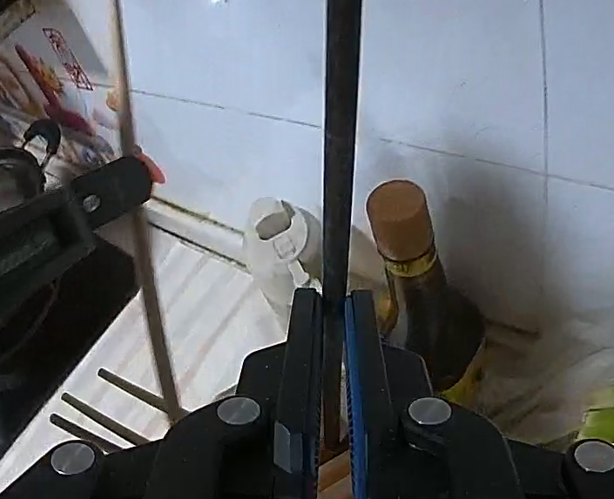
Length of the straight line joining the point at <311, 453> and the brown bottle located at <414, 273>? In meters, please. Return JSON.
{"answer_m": 0.232}
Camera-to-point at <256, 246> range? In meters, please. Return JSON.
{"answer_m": 0.386}
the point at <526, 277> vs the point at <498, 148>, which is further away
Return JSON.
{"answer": "point at <526, 277>"}
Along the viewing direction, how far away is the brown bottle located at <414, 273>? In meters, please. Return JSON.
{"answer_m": 0.302}
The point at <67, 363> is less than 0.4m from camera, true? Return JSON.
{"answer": false}
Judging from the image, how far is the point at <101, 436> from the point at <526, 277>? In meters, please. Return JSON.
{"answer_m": 0.444}
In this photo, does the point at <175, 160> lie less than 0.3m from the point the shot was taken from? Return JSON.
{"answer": false}
